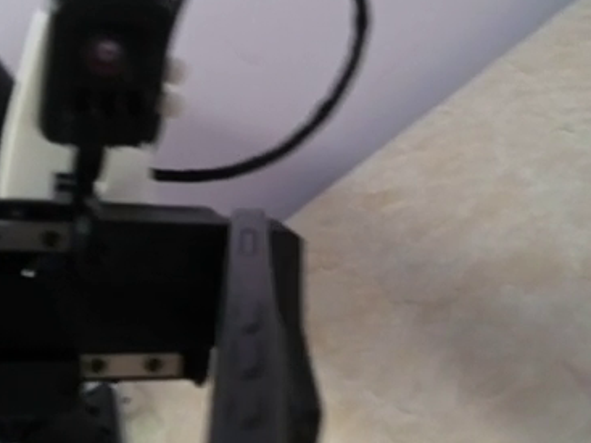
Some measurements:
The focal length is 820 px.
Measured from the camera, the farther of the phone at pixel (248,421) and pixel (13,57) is pixel (13,57).
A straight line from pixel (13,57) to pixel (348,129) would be 36 centimeters long.
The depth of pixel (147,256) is 25 centimeters.
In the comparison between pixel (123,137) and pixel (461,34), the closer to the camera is pixel (123,137).
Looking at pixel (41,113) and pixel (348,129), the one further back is pixel (348,129).
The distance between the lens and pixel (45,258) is 26 centimeters.
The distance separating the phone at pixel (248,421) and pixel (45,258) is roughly 19 centimeters.
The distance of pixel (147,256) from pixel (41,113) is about 6 centimeters.
